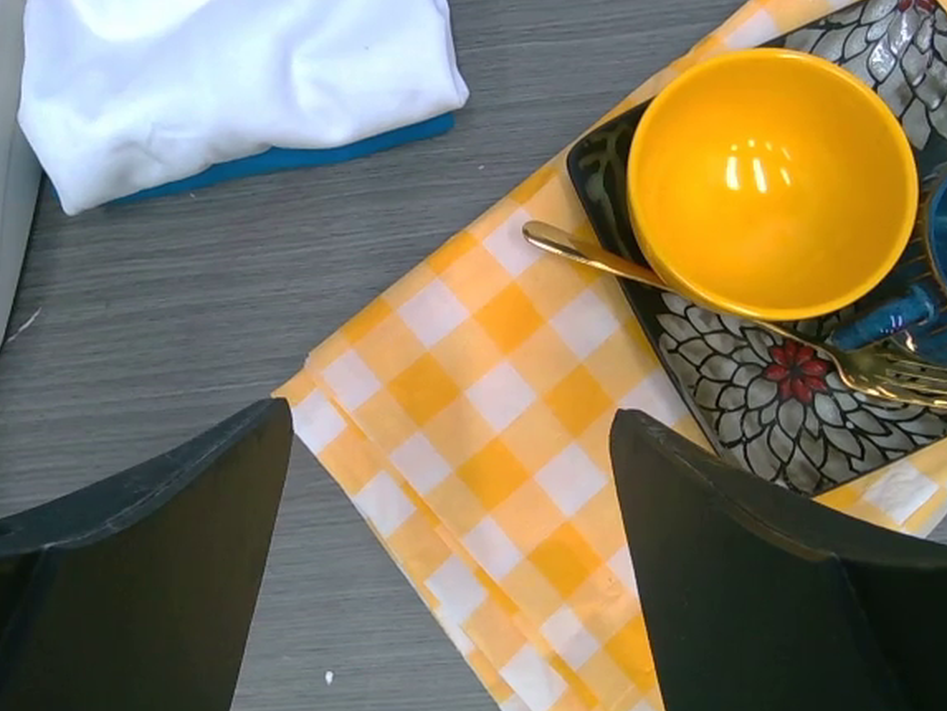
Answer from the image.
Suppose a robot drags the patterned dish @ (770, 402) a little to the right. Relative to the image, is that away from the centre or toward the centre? Away from the centre.
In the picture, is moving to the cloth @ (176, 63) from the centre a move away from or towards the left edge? Towards.
